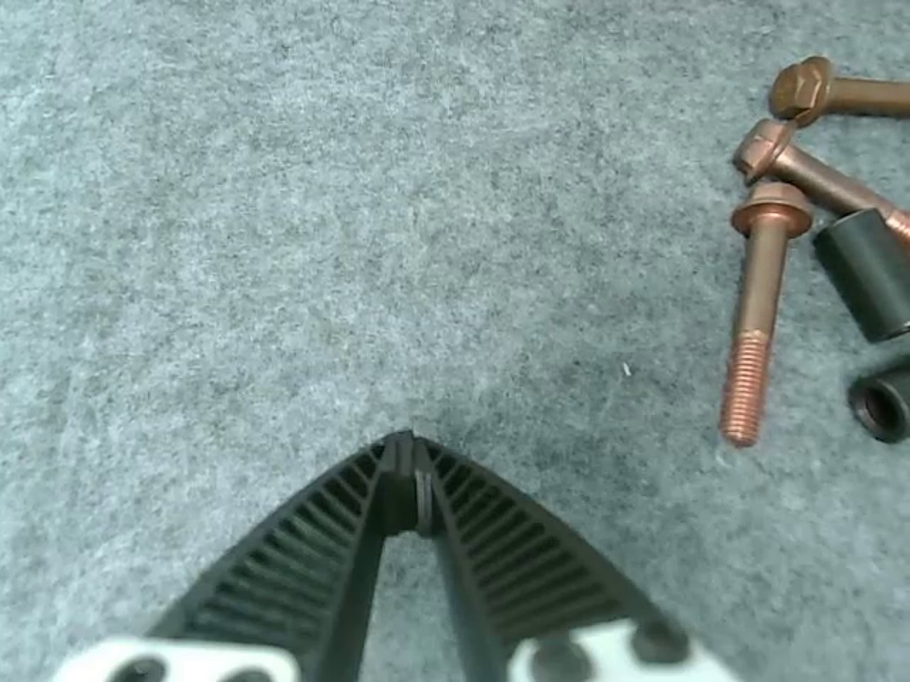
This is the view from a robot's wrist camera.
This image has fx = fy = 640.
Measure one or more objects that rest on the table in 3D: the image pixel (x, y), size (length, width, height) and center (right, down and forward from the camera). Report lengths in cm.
- copper flange bolt: [775, 213]; [7.3, 1.8, 1.6]; [8.4, -0.7, 17.6] cm

